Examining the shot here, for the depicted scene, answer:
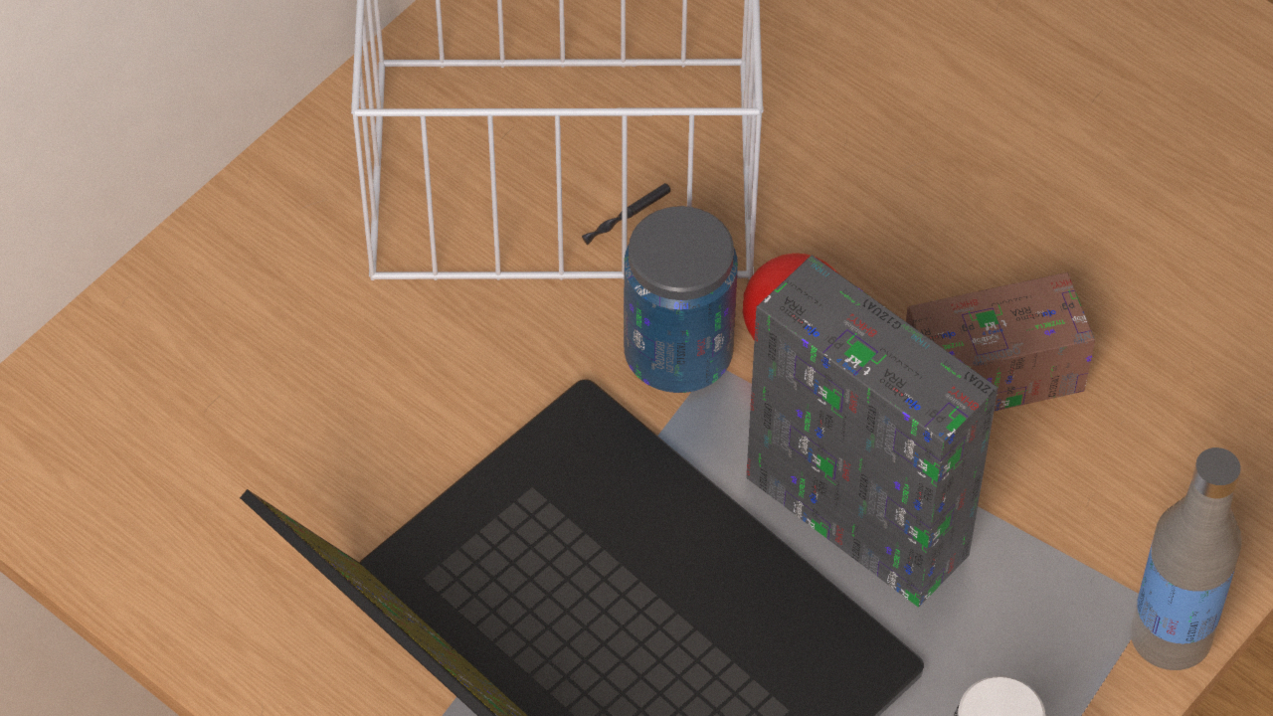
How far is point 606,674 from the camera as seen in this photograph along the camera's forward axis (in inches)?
95.57

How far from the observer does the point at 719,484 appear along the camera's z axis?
2530mm

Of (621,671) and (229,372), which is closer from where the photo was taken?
(621,671)

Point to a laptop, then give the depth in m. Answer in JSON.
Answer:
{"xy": [611, 586], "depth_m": 2.468}

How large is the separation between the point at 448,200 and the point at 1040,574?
1.843ft

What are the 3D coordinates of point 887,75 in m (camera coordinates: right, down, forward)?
(0.204, -0.230, 2.750)

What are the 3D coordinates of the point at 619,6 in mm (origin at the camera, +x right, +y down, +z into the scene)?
(-14, -290, 2789)

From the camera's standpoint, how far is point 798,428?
7.940ft

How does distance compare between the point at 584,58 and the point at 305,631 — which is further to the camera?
the point at 584,58

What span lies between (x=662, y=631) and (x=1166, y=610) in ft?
1.18

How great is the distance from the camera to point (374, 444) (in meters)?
2.55

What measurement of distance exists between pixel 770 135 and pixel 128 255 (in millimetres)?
518

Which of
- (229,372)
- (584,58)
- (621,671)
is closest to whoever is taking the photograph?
(621,671)

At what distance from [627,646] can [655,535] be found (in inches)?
3.78

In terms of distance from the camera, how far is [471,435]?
100.67 inches

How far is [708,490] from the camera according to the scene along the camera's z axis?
251.3 centimetres

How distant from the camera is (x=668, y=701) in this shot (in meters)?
2.42

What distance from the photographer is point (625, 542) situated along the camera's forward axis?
248.9 centimetres
